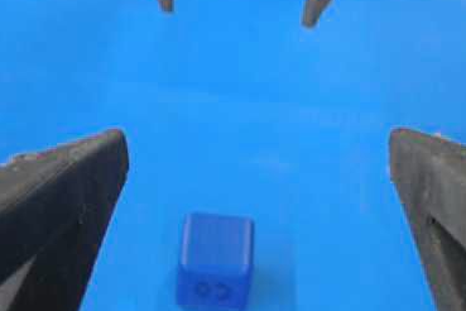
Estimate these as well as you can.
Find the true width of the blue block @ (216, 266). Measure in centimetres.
I'd say 3.9 centimetres.

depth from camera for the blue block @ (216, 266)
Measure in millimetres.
Around 440 millimetres.

